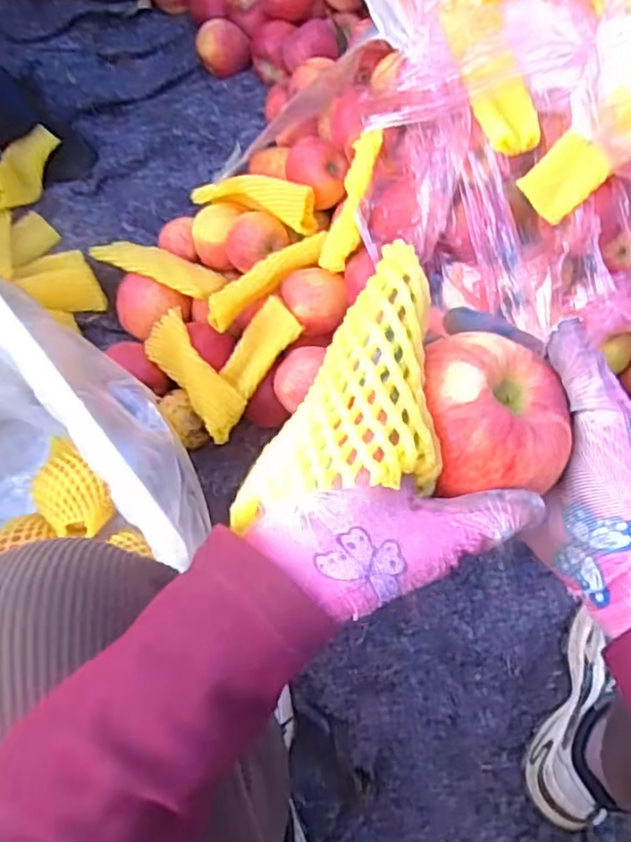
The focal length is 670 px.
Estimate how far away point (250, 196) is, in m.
0.711
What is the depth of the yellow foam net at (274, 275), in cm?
70.7
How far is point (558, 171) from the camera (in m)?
0.587
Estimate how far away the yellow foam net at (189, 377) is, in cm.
70.7
